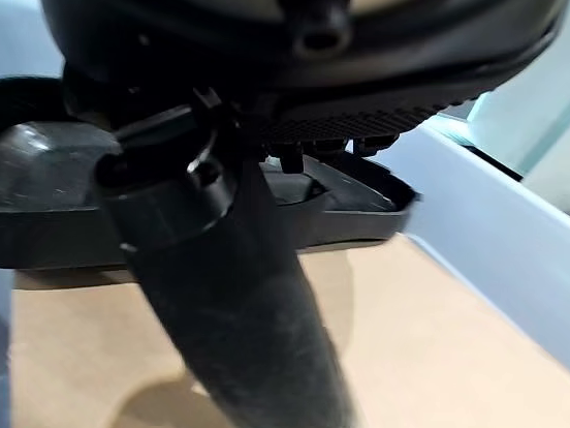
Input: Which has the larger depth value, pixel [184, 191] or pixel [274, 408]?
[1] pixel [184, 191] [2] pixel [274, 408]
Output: 2
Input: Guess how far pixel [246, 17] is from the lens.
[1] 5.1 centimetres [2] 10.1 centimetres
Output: 1
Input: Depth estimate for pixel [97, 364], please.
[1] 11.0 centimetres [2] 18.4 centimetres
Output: 1
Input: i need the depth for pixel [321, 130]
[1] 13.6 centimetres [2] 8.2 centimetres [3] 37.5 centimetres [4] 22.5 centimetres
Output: 2
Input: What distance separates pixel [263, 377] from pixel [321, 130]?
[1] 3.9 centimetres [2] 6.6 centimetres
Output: 2
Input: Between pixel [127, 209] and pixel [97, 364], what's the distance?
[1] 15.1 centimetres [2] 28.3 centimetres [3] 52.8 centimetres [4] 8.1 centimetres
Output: 4
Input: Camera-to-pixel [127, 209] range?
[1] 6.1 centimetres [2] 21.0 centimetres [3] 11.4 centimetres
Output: 1
